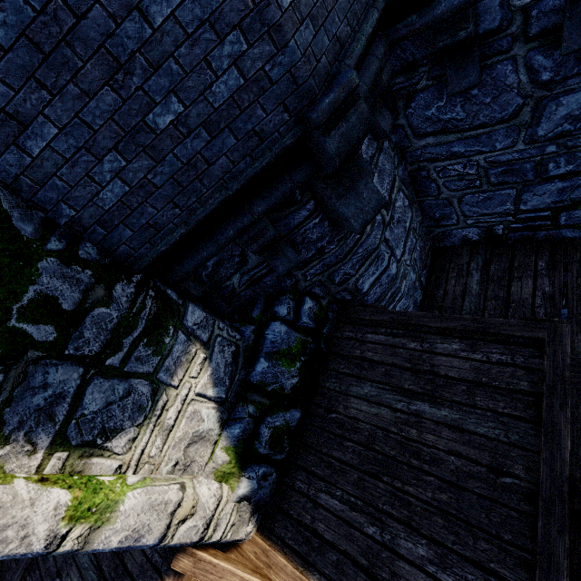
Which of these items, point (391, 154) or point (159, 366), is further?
point (391, 154)

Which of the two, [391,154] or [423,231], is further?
[423,231]

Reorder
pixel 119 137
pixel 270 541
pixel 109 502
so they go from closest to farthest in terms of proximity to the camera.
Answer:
1. pixel 119 137
2. pixel 109 502
3. pixel 270 541

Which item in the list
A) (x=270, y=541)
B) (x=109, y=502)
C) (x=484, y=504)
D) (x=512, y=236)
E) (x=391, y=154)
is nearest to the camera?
(x=109, y=502)

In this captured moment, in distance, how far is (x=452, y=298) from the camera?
17.8 feet

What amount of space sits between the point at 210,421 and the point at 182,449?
347 millimetres

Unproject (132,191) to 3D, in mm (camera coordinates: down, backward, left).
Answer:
(-735, -2146, 1171)

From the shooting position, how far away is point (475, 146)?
4129 millimetres

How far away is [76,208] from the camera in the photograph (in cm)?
212

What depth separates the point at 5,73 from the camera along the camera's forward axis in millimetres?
1598

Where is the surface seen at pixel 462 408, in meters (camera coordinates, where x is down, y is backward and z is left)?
(1.11, -2.75, -1.63)

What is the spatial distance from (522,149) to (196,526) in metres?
5.86

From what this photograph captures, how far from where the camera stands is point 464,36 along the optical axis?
9.53 ft

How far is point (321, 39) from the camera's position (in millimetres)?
2109

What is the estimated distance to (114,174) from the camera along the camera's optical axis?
205 centimetres

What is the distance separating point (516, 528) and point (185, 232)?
11.3 ft

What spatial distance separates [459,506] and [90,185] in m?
3.80

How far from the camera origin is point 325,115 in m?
2.07

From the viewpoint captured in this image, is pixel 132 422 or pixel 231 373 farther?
pixel 231 373

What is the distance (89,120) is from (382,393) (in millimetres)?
3468

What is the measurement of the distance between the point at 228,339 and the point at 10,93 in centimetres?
253

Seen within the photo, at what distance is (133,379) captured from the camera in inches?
96.0

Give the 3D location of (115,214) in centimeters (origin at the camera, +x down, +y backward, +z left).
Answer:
(-58, -222, 133)
